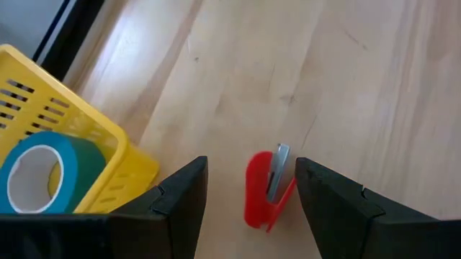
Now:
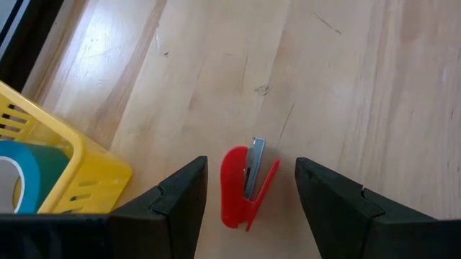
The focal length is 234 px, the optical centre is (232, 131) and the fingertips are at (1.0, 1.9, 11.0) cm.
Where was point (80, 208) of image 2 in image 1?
[114, 198]
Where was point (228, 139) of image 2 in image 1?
[253, 143]
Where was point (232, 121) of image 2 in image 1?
[257, 126]
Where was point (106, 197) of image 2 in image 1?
[136, 190]
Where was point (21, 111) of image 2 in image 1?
[59, 104]
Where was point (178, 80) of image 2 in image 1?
[207, 84]
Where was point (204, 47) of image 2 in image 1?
[233, 54]
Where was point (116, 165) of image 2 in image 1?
[144, 160]
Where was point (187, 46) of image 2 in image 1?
[217, 52]
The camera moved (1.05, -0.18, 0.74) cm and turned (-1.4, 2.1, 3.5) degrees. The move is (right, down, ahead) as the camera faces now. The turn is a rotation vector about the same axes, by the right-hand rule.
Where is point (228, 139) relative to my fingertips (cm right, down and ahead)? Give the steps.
Same point in image 1: (253, 143)
Lens distortion: small
Corrected for the turn = (253, 143) rotated by (1.4, -2.1, -3.5) degrees = (245, 136)
Disparity in x = 245 - 228 = 17 px
Pixels from centre = 245 - 232 = 13 px
Depth = (focal length × move right - pixels from centre × move ahead) / disparity = (234 × 1.05 - 13 × 0.74) / 17 = (245.7 - 9.62) / 17 = 236.08 / 17 = 13.9 cm
Right of the camera = (x - centre x) × depth / focal length = (228 - 232) × 13.9 / 234 = -0.2 cm
Down from the camera = (y - centre y) × depth / focal length = (139 - 131) × 13.9 / 234 = 0.5 cm
From the fingertips = (right, down, depth) - fingertips = (-0.2, 0.5, 13.9) - (1.0, 1.9, 11.0) = (-1.2, -1.4, 2.9) cm
Between the fingers? no
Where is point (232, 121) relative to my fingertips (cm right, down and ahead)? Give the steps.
Same point in image 1: (257, 126)
Lens distortion: small
Corrected for the turn = (257, 126) rotated by (1.4, -2.1, -3.5) degrees = (248, 119)
Disparity in x = 248 - 232 = 16 px
Pixels from centre = 248 - 232 = 16 px
Depth = (focal length × move right - pixels from centre × move ahead) / disparity = (234 × 1.05 - 16 × 0.74) / 16 = (245.7 - 11.84) / 16 = 233.86 / 16 = 14.6 cm
Right of the camera = (x - centre x) × depth / focal length = (232 - 232) × 14.6 / 234 = 0.0 cm
Down from the camera = (y - centre y) × depth / focal length = (121 - 131) × 14.6 / 234 = -0.6 cm
From the fingertips = (right, down, depth) - fingertips = (0.0, -0.6, 14.6) - (1.0, 1.9, 11.0) = (-1.0, -2.5, 3.6) cm
Between the fingers? no
